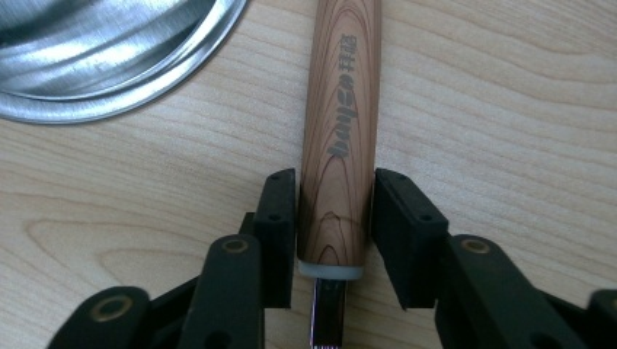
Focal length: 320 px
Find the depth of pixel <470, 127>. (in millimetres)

113 mm

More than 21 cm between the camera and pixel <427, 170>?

no

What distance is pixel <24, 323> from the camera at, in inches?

4.3 in

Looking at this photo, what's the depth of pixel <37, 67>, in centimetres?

11.0 cm

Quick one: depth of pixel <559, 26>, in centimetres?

11.4 cm

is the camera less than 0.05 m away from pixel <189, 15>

no

